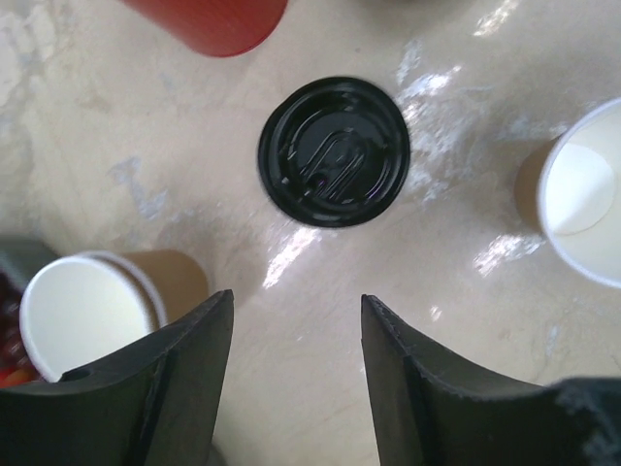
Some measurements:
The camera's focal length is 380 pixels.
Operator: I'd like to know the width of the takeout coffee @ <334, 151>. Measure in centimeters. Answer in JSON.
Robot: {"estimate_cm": 9.3}
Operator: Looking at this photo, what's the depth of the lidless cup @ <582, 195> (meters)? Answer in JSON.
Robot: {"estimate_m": 0.248}
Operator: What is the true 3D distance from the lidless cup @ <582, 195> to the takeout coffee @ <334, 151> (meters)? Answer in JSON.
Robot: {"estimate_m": 0.167}
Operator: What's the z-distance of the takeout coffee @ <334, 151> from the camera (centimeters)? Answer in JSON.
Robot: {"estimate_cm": 24.0}
